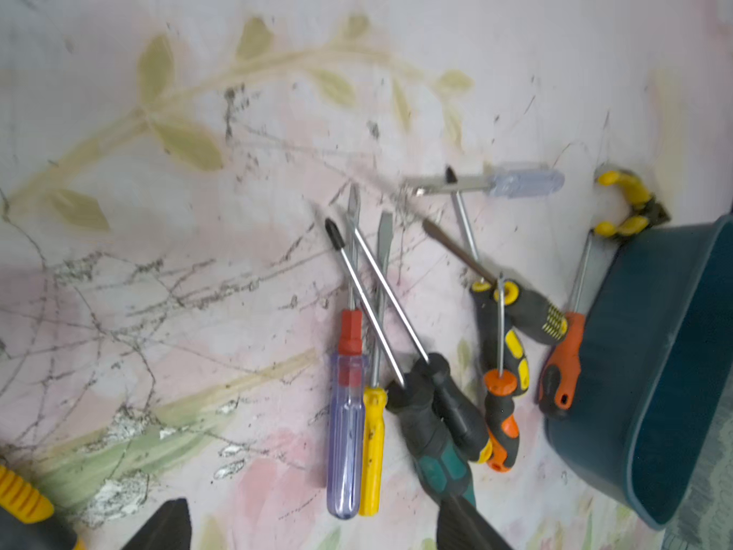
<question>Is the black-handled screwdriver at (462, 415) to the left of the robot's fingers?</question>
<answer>No.</answer>
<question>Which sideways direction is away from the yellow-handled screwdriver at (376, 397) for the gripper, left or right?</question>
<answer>left</answer>
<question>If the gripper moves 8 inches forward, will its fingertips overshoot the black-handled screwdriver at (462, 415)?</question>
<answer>Yes.</answer>
